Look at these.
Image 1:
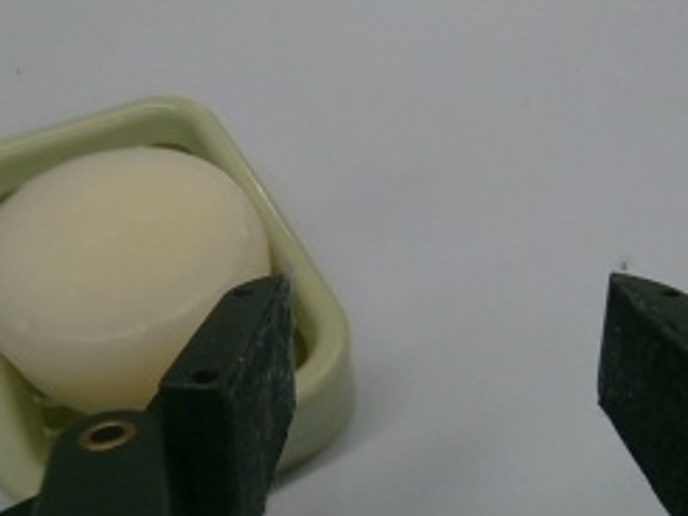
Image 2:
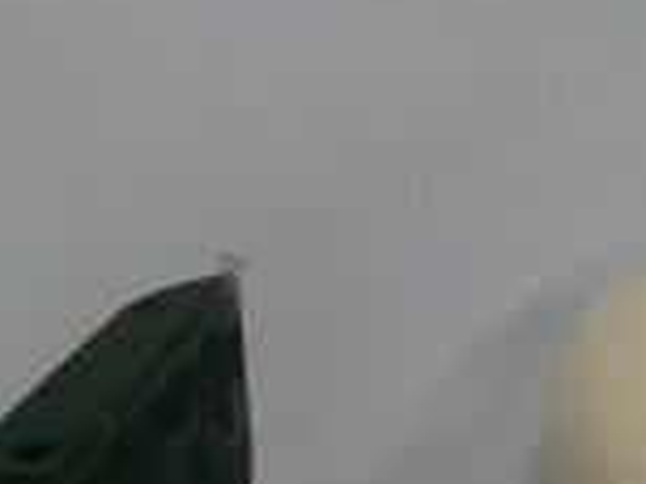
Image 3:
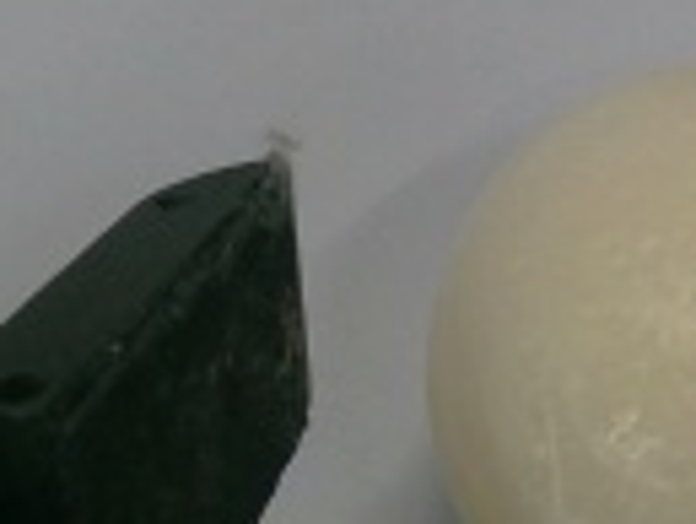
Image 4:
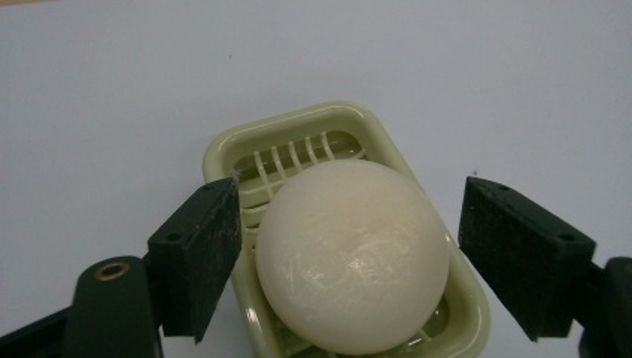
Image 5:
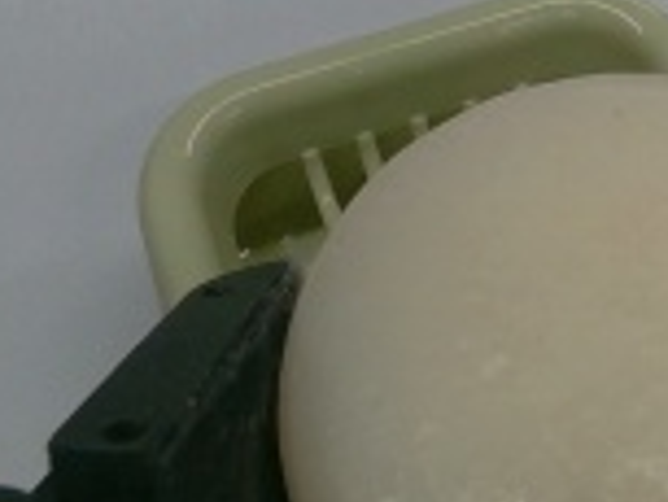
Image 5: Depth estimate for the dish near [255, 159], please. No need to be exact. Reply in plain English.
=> Around 146 millimetres.
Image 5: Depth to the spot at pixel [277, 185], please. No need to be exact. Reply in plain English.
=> Looks like 151 millimetres.
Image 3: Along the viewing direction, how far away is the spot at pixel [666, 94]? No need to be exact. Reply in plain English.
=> 119 millimetres.
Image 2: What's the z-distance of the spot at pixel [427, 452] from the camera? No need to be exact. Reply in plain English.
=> It's 172 millimetres away.
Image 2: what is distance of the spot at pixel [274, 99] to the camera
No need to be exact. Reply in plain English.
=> 236 millimetres or so.
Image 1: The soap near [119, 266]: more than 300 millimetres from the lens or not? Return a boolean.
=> False
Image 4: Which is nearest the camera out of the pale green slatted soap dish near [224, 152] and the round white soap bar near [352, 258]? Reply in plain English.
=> The round white soap bar is the nearer one.
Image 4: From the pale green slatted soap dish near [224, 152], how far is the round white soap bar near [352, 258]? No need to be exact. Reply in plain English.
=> The distance is about 78 millimetres.
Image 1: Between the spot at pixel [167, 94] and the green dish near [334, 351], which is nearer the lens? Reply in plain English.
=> The green dish near [334, 351], I think.
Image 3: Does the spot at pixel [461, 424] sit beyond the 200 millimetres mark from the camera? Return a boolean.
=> False
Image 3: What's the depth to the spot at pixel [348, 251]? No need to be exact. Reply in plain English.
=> Roughly 155 millimetres from the viewpoint.
